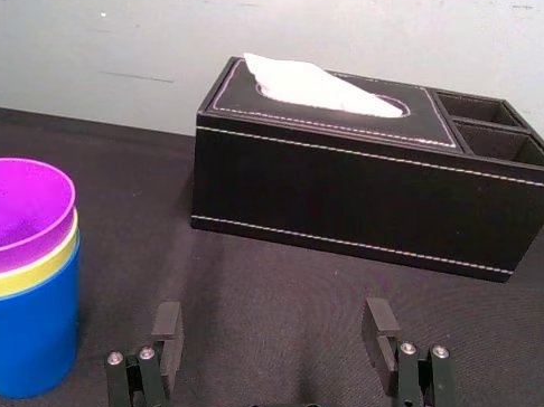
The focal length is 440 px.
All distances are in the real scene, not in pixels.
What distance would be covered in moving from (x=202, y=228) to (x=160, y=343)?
0.176 meters

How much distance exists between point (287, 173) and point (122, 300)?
0.133 meters

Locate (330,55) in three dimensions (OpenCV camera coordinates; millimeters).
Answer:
(85, -215, 646)

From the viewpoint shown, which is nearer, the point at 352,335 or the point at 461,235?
the point at 352,335

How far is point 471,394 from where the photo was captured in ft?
0.825

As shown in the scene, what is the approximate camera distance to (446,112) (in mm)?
335

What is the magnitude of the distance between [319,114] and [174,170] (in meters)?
0.156

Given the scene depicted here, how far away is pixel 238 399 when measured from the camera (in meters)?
0.226

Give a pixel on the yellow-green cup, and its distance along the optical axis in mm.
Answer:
(0, 282), 151 mm

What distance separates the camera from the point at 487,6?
59.6 cm

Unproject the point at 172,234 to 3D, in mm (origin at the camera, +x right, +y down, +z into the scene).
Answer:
(-74, 23, 325)

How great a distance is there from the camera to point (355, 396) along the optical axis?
0.239 m

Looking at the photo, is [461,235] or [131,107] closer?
[461,235]

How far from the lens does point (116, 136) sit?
0.430 m

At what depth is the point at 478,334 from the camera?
28.9 cm

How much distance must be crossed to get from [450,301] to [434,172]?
3.64 inches

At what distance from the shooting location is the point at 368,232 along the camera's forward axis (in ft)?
1.044

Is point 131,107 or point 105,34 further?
point 131,107
